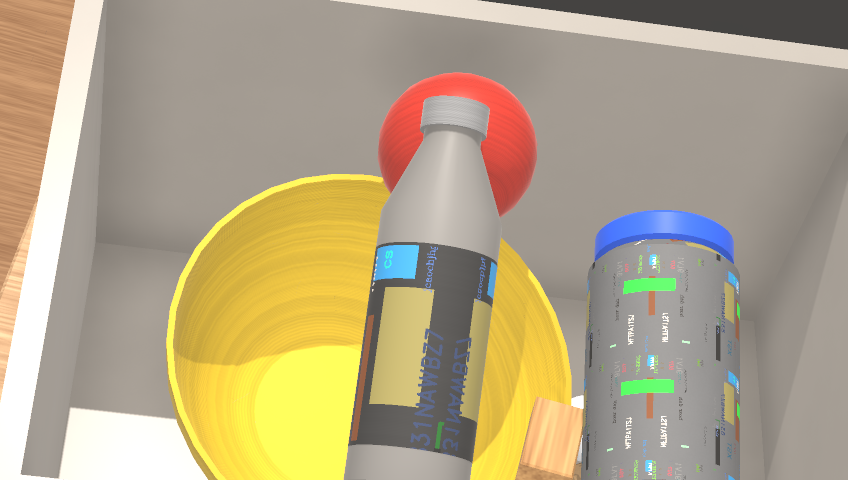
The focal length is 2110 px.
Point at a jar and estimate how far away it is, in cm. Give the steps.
Location: (662, 351)
Opposite edges: (585, 345), (739, 345)
Apparent span = 739 − 585 = 154 px
Physical span ≈ 7.0 cm
Depth = focal length × physical span / apparent span = 2110 × 7.0 / 154 = 95.9 cm
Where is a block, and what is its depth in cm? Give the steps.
Location: (551, 442)
Opposite edges: (525, 437), (578, 450)
Apparent span = √((578 − 525)² + (450 − 437)²) = 55 px
Physical span ≈ 2.5 cm
Depth = focal length × physical span / apparent span = 2110 × 2.5 / 55 = 95.9 cm
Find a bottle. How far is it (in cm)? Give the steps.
Location: (429, 307)
Opposite edges: (371, 284), (492, 300)
Apparent span = √((492 − 371)² + (300 − 284)²) = 122 px
Physical span ≈ 5.3 cm
Depth = focal length × physical span / apparent span = 2110 × 5.3 / 122 = 91.7 cm
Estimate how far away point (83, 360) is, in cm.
112.2
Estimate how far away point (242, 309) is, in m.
1.036
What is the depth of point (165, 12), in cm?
101.7
